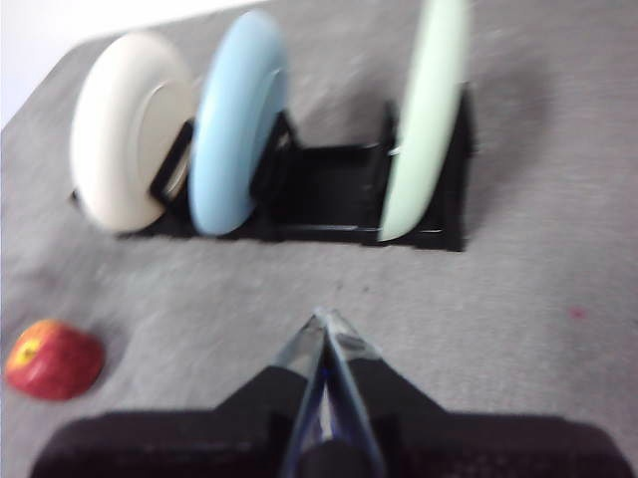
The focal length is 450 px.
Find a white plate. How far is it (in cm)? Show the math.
Pixel: (136, 102)
Edge pixels: (98, 226), (158, 36)
Size in pixels = sqrt((158 - 98)^2 + (226 - 36)^2) = 199 px
Actual size ≈ 18.4 cm
Depth = focal length * actual size / size in pixels = 450 * 18.4 / 199 = 41.6 cm
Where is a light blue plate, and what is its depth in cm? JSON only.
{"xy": [244, 87], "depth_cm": 32.1}
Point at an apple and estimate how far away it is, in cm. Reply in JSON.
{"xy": [56, 360], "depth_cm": 39.2}
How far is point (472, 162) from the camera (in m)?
0.423
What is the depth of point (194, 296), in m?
0.449
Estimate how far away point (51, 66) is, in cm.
98.6
